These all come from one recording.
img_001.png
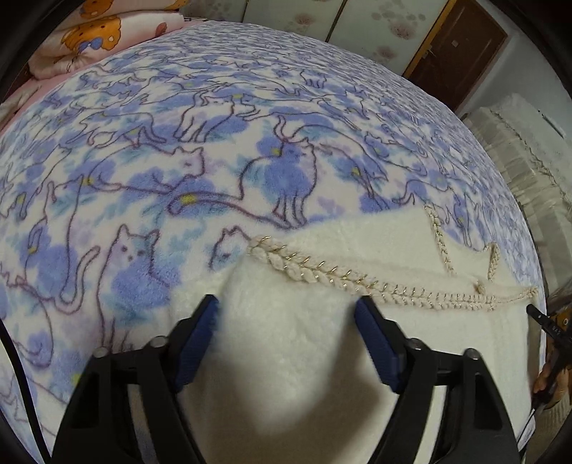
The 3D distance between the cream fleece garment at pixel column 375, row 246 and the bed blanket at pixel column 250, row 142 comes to 145 mm.
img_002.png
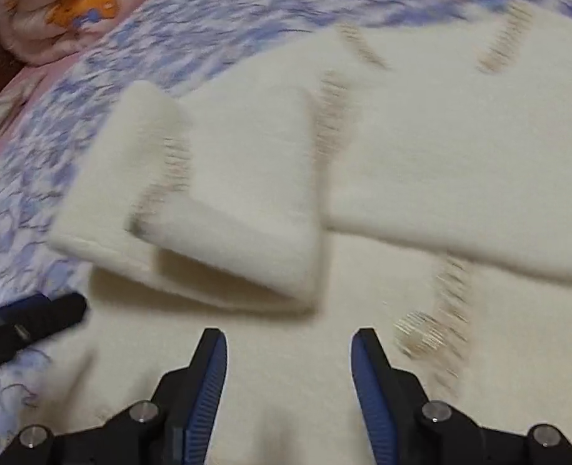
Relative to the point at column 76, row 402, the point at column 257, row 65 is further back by 142 mm.
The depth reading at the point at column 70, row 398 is 244 mm.
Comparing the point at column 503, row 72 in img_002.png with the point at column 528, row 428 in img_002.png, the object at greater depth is the point at column 503, row 72 in img_002.png.
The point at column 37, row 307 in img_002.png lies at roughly 136 mm from the camera.
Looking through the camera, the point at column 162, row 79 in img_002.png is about 480 mm away.
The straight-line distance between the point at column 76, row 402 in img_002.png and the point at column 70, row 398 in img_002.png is 10 mm.
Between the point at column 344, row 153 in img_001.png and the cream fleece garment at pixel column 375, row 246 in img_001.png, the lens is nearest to the cream fleece garment at pixel column 375, row 246 in img_001.png.
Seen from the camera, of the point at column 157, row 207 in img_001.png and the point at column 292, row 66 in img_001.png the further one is the point at column 292, row 66 in img_001.png.
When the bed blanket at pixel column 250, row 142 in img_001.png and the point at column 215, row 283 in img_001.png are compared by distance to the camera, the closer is the point at column 215, row 283 in img_001.png.
